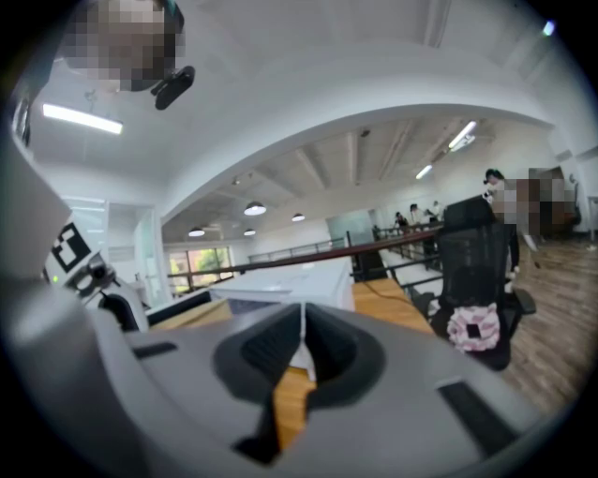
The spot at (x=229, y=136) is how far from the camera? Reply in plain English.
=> Somewhere near 1.50 m.
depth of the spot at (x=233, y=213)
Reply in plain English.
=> I'd say 5.64 m.
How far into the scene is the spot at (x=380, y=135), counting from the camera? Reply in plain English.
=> About 2.88 m from the camera.
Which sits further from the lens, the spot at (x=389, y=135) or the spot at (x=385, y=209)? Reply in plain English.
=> the spot at (x=385, y=209)
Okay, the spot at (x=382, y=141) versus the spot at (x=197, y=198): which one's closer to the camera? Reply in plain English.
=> The spot at (x=197, y=198), I think.
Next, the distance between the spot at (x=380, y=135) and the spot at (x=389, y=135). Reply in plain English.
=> My estimate is 0.30 m.
